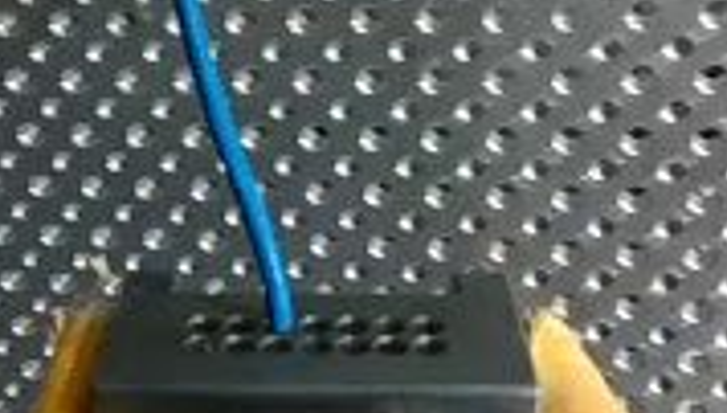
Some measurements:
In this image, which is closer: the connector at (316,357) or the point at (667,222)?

the connector at (316,357)

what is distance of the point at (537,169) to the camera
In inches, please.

approximately 15.3 in

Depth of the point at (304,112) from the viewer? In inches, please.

approximately 15.4 in

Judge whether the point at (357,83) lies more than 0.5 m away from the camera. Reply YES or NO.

NO

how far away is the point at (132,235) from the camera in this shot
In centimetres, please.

approximately 42.8 cm

